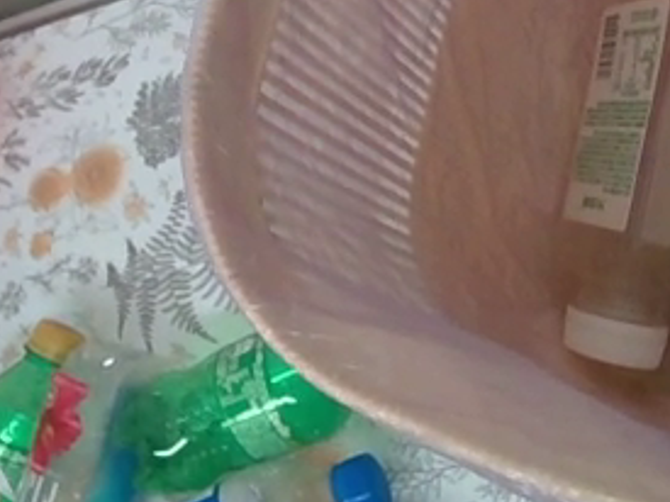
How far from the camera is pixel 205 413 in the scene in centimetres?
48.7

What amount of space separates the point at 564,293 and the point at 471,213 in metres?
0.098

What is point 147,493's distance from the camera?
1.706ft

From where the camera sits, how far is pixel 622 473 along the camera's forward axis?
16.0cm

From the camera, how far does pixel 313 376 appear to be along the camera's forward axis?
0.186 metres

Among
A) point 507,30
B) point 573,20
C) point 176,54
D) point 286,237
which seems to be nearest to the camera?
point 286,237

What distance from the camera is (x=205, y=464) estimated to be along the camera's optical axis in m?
0.495

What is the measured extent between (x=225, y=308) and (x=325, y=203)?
0.333 metres

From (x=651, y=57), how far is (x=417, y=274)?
0.550 ft

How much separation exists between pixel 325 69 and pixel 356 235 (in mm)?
43

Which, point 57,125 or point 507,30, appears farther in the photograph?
point 57,125

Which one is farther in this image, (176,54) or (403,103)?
(176,54)

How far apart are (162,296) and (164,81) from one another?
5.56 inches

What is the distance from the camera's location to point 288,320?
19.4cm

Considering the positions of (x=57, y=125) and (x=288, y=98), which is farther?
(x=57, y=125)

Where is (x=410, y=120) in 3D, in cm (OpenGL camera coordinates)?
(2.2, 3.9, -28.1)

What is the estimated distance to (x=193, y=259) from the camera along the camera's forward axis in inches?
22.72

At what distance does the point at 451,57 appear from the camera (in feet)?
1.006

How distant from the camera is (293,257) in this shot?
0.705ft

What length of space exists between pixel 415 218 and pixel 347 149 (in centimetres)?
3.9

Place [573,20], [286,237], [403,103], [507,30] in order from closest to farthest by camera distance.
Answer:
[286,237] → [403,103] → [507,30] → [573,20]

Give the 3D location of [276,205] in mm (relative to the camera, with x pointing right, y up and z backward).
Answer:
(-13, 11, -218)

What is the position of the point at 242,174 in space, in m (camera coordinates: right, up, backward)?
(-0.021, 0.017, -0.214)
